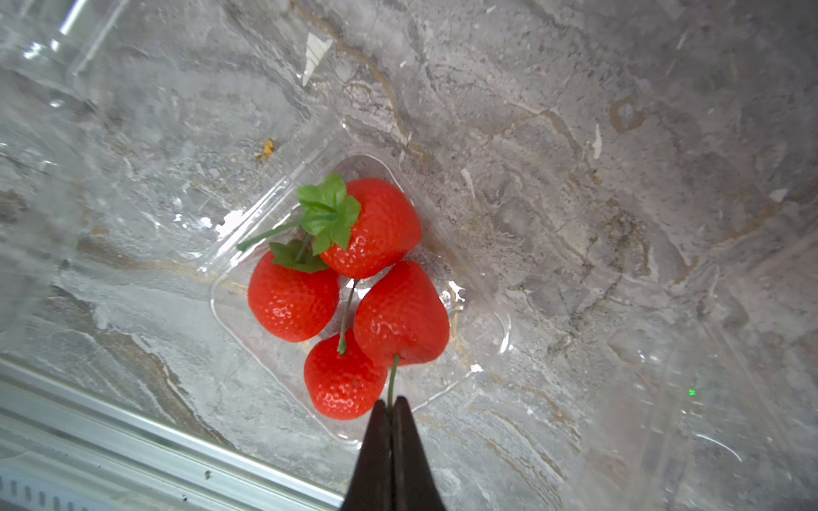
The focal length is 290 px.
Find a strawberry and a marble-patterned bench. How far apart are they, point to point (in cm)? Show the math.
Strawberry: pixel (401, 313), depth ~ 10.8 cm
Marble-patterned bench: pixel (620, 177), depth ~ 12.7 cm
Gap across the image ~ 11.1 cm
Depth gap = 12.7 - 10.8 = 1.9 cm
Straight-line distance = sqrt(gap across the image**2 + depth gap**2) = sqrt(11.1**2 + 1.9**2) = 11.3 cm
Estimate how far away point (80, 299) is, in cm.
16.5
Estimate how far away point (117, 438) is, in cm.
19.4
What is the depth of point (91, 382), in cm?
18.2
